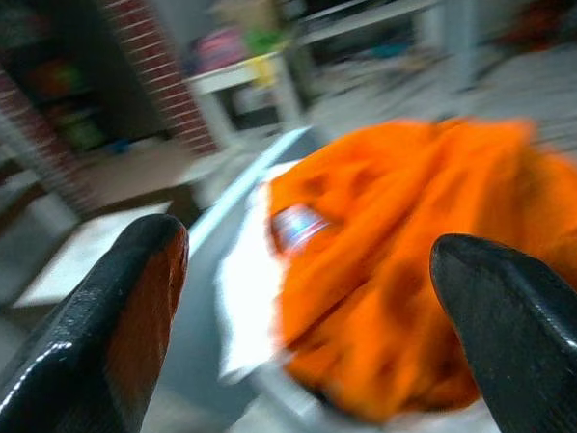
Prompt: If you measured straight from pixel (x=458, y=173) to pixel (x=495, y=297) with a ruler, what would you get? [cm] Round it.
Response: 15

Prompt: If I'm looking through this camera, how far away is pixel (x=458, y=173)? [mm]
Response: 211

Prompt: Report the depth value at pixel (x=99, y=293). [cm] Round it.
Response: 6

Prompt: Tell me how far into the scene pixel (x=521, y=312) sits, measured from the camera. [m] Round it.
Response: 0.07

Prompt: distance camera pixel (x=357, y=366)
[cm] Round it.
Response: 23

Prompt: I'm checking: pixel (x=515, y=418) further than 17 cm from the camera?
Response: no

